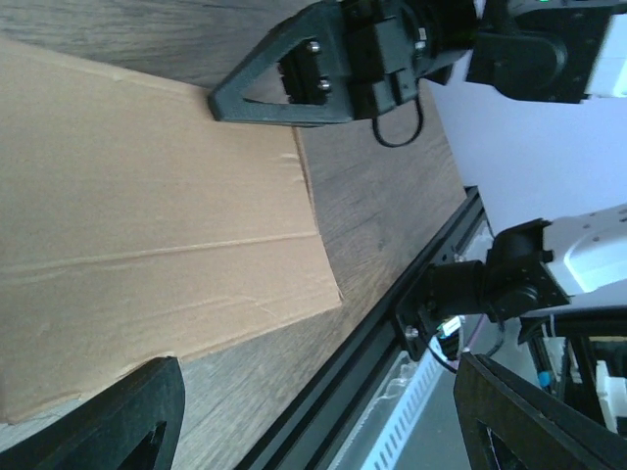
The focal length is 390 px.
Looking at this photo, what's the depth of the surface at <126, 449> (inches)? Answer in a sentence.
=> The z-distance from the camera to the surface at <126, 449> is 2.8 inches.
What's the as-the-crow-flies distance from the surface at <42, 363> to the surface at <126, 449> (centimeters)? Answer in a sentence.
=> A straight line from the surface at <42, 363> to the surface at <126, 449> would be 8.3 centimeters long.
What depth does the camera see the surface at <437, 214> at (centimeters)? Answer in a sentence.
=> From the viewpoint of this photo, the surface at <437, 214> is 55.7 centimeters away.
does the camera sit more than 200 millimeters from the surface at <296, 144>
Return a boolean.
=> True
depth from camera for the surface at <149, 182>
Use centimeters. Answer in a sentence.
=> In camera coordinates, the surface at <149, 182> has a depth of 17.8 centimeters.
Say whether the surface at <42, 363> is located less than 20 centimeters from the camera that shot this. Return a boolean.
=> True
